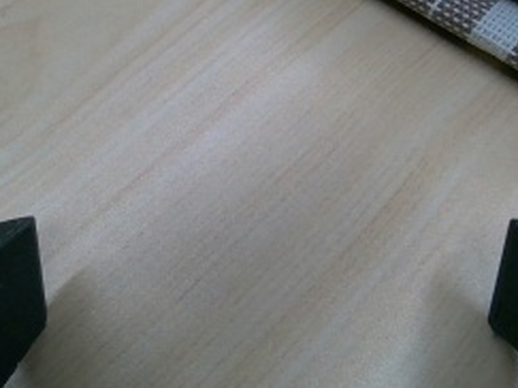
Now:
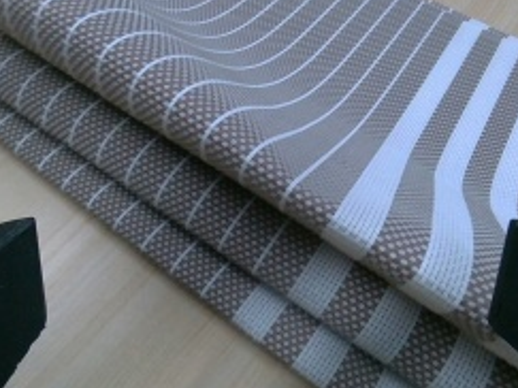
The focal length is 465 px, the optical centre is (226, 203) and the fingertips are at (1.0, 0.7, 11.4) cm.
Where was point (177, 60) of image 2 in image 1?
out of view
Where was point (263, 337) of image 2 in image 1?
[513, 49]
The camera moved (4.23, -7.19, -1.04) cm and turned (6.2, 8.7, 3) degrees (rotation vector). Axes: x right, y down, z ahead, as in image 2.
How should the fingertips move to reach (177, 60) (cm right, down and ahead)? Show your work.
Same point in image 1: out of view, so can't triangulate
Depth ≈ 13.8 cm
Right of the camera = (x - centre x) * depth / focal length = (177 - 226) * 13.8 / 465 = -1.5 cm
Down from the camera = (y - centre y) * depth / focal length = (60 - 203) * 13.8 / 465 = -4.2 cm
From the fingertips = (right, down, depth) - fingertips = (-1.5, -4.2, 13.8) - (1.0, 0.7, 11.4) = (-2.5, -4.9, 2.4) cm
Would closing now pinch that exact spot? no
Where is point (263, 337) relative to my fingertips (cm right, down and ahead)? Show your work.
Same point in image 1: (513, 49)
Lens distortion: small
With the camera's turn undone = (513, 49) rotated by (-6.2, -8.7, -3) degrees = (411, 101)
Disparity in y = 101 - 337 = -236 px
Pixels from centre = 101 - 203 = -102 px
Depth = (focal length * move down - pixels from centre * move ahead) / disparity = (465 * (-7.19) - (-102) * (-1.04)) / (-236) = (-3343.35 - 106.08) / (-236) = -3449.43 / (-236) = 14.6 cm
Right of the camera = (x - centre x) * depth / focal length = (263 - 226) * 14.6 / 465 = 1.2 cm
Down from the camera = (y - centre y) * depth / focal length = (337 - 203) * 14.6 / 465 = 4.2 cm
From the fingertips = (right, down, depth) - fingertips = (1.2, 4.2, 14.6) - (1.0, 0.7, 11.4) = (0.2, 3.5, 3.2) cm
Would closing now pinch that exact spot? no
